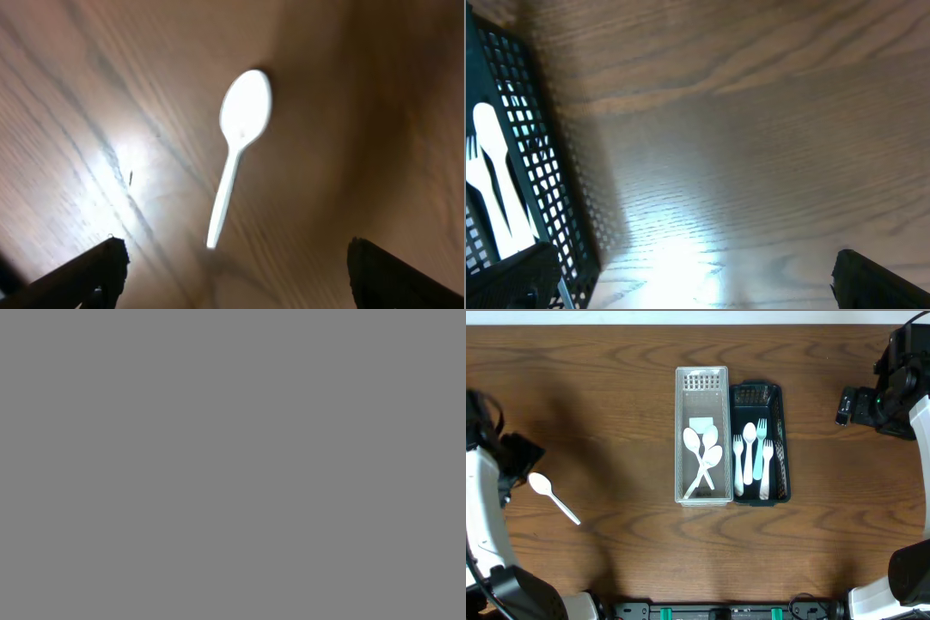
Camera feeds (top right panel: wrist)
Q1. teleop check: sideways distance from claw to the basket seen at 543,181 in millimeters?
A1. left: 130 mm

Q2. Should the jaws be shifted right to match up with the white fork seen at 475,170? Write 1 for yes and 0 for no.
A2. 0

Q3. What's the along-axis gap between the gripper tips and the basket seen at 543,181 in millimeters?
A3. 148 mm

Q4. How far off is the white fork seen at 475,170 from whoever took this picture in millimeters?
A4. 293 mm

